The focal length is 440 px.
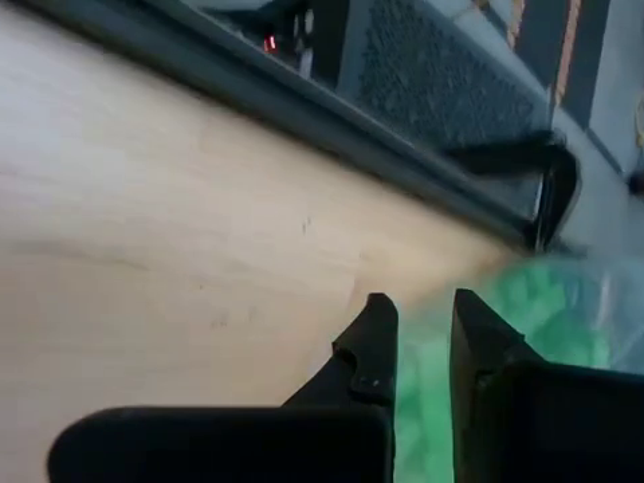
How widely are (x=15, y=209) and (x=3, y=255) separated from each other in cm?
1.3

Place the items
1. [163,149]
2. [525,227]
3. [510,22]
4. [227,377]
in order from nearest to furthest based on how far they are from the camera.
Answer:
1. [163,149]
2. [227,377]
3. [525,227]
4. [510,22]

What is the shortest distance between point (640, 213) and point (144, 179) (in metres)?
3.848

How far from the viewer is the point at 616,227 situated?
2.824 m

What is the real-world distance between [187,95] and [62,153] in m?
0.044

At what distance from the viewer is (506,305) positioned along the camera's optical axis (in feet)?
0.904

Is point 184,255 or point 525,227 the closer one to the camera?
point 184,255

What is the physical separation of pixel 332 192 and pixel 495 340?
0.429ft

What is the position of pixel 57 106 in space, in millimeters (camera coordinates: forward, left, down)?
(129, 76, -39)

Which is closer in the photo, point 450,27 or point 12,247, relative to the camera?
point 12,247

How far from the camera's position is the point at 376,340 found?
0.086 metres

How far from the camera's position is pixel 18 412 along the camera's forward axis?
0.423 feet

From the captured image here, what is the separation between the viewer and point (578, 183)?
0.293m

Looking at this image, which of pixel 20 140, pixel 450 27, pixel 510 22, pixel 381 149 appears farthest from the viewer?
pixel 510 22

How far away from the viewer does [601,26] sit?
7.879 feet

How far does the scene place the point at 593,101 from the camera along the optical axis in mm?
2422

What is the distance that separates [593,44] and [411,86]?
2.388 meters

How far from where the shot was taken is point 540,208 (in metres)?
0.303

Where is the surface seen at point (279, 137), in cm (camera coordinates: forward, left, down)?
(17.9, 1.7, -4.2)

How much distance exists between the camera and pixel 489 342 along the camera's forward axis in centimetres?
7.8

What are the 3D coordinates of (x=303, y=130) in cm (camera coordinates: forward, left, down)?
(17.5, 0.7, -4.4)

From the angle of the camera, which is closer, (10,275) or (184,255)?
(10,275)

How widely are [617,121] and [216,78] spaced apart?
10.734 ft
